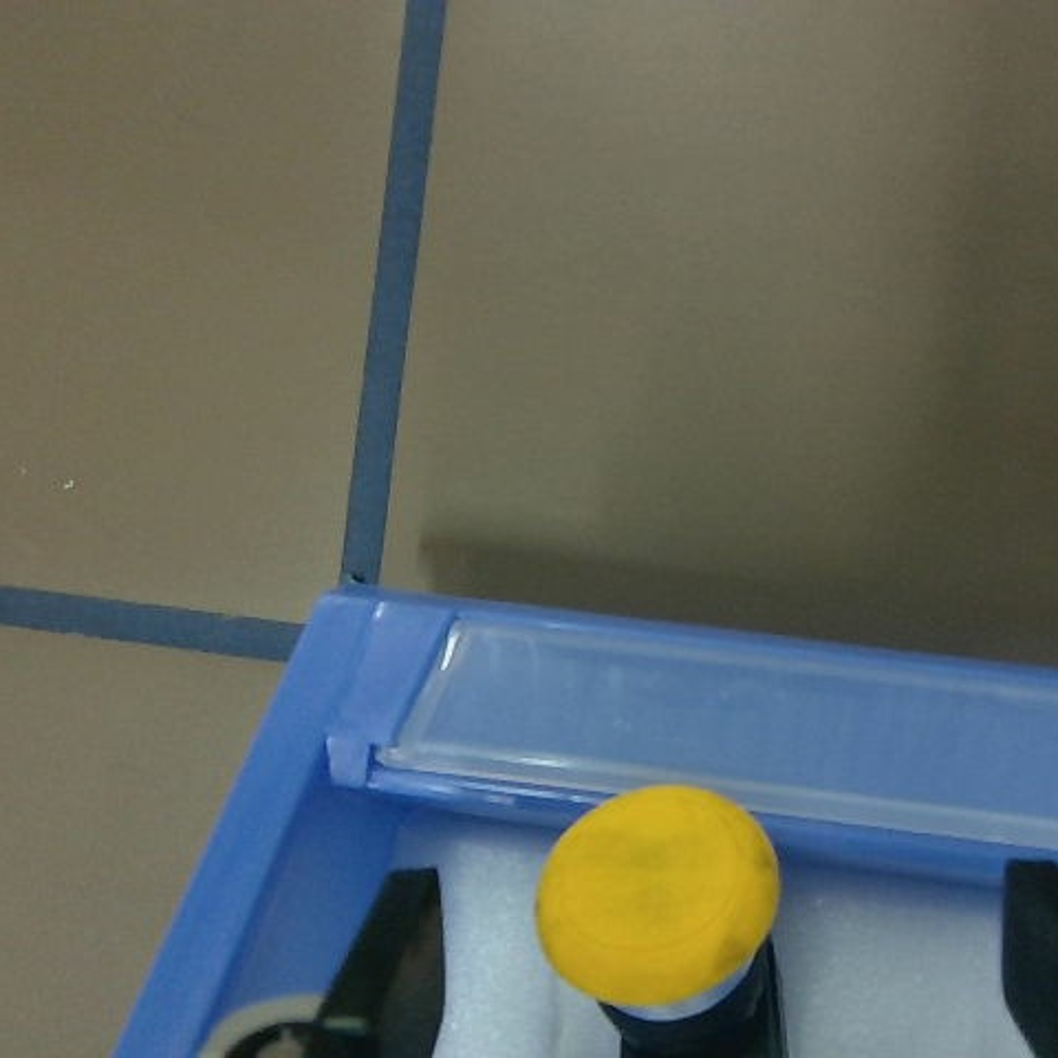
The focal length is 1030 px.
Which direction should the white foam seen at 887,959 be nudged, left or right, to bring it sideways toward the yellow button seen at 657,893 in the picture?
left
If x increases rightward in the image, is the image x of the yellow button seen at 657,893 minus the image x of the white foam negative or positive?
negative
Moving the white foam and the yellow button seen at 657,893 only sideways so that one eclipses the other as seen from the camera, which does the eclipsing, the white foam or the yellow button seen at 657,893?
the yellow button
If the arm drove the camera straight at either of the white foam or the yellow button seen at 657,893 at the same speed, which would leave more time to stop before impact?
the white foam
